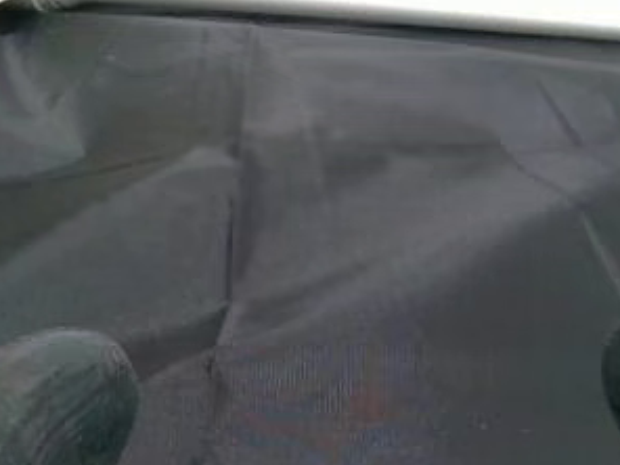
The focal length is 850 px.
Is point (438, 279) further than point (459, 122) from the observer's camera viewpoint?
No

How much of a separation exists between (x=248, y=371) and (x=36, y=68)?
0.231m

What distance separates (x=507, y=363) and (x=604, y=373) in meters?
0.073

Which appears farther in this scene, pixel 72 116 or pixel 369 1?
pixel 369 1

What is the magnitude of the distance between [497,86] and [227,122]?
0.388ft

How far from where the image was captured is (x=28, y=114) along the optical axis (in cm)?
30.1

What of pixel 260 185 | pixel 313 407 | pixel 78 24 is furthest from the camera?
pixel 78 24

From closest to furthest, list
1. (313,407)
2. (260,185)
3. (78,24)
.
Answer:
(313,407) < (260,185) < (78,24)

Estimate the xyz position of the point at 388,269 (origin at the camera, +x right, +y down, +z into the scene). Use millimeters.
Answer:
(19, 9, 207)

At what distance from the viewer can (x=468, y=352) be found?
0.179m

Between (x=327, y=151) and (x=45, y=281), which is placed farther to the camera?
(x=327, y=151)

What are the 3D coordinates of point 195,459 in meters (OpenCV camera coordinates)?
(-0.021, 0.041, 0.150)

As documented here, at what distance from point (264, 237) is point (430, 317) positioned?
0.052 metres

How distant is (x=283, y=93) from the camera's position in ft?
1.111

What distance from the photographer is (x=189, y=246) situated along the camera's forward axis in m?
0.214

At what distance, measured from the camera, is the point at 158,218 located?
8.95 inches

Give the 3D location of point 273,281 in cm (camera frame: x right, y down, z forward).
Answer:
(-0.9, 1.2, 20.1)

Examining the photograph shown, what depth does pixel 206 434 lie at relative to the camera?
155 mm

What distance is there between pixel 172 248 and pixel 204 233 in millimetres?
11

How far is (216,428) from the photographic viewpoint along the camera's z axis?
0.157 metres

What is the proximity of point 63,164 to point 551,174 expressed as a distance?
0.153 meters

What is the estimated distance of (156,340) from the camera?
0.180m

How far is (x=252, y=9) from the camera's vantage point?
463 mm
